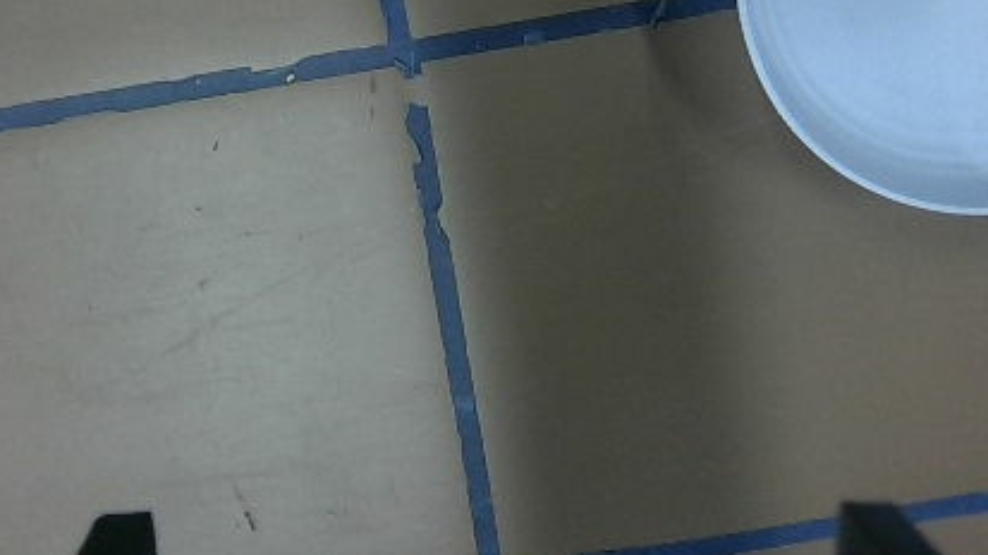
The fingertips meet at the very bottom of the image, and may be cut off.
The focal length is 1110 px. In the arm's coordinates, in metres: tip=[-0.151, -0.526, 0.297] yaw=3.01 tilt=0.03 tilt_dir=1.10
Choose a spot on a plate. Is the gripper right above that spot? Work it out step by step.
Plate: at (950, 17)
Going straight down, the gripper lands at: (442, 171)
Offset right in the picture ≈ 0.204 m
Offset up in the picture ≈ 0.058 m
Picture right, in the arm's axes = (cos(yaw), sin(yaw)) = (cos(3.01), sin(3.01)) = (-0.991, 0.131)
Picture up, in the arm's axes = (-sin(yaw), cos(yaw)) = (-0.131, -0.991)
Move = offset right · picture right + offset up · picture up = 0.204 · (-0.991, 0.131) + 0.058 · (-0.131, -0.991) = (-0.210, -0.031) m
Target = tip + move = (-0.151, -0.526) + (-0.210, -0.031) = (-0.361, -0.557) m
Length of the move = √((-0.210)² + (-0.031)²) = 0.212 m
Lined up (within 0.02 m)? 0.212 ≥ 0.02, so no
